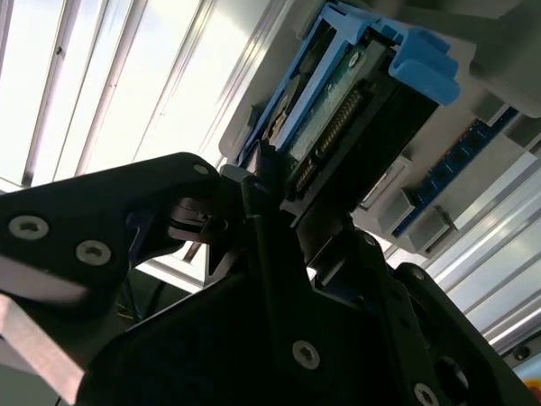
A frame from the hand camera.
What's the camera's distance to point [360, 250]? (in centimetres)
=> Roughly 11.3cm from the viewpoint.
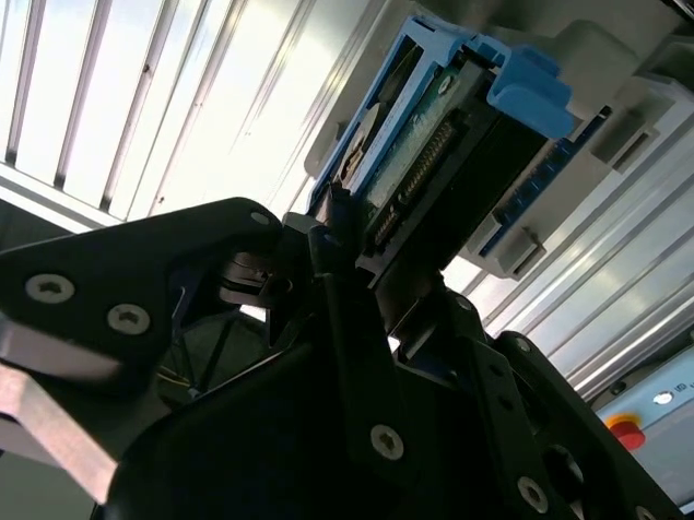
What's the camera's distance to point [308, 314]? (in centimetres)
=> Roughly 9.5cm from the viewpoint.
